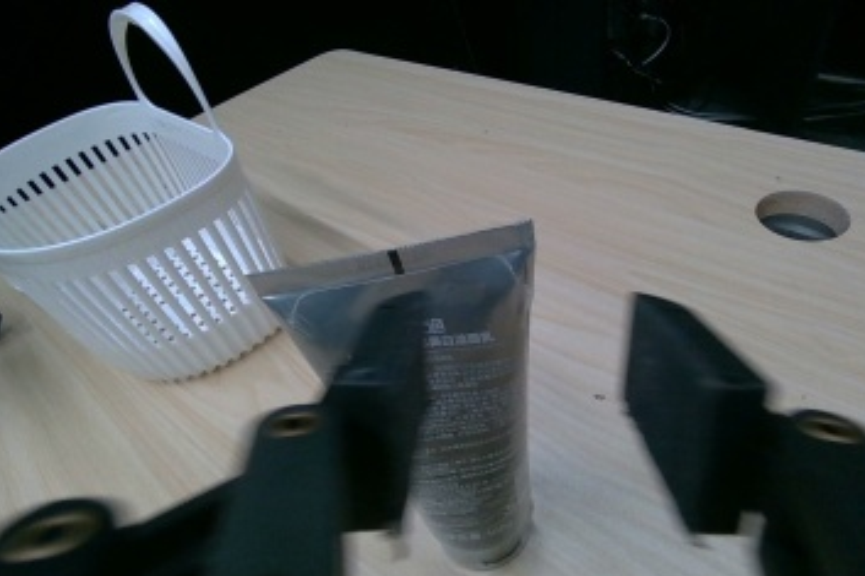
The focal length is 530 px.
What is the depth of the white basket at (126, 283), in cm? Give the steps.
Actual span ≈ 11.6 cm
Edges: (58, 319), (225, 136)
Span in the image = sqrt((225 - 58)^2 + (319 - 136)^2) = 248 px
Distance from the camera = focal length * actual span / span in the image = 530 * 11.6 / 248 = 24.8 cm
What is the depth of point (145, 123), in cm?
32.4
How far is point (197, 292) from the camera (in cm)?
25.7
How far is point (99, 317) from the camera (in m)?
0.25
